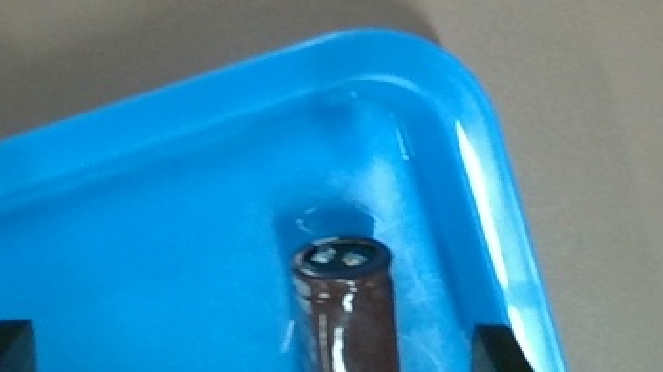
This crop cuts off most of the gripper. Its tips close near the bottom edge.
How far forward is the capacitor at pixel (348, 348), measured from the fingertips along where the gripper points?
4.4 cm
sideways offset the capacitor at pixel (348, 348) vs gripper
right by 2.4 cm
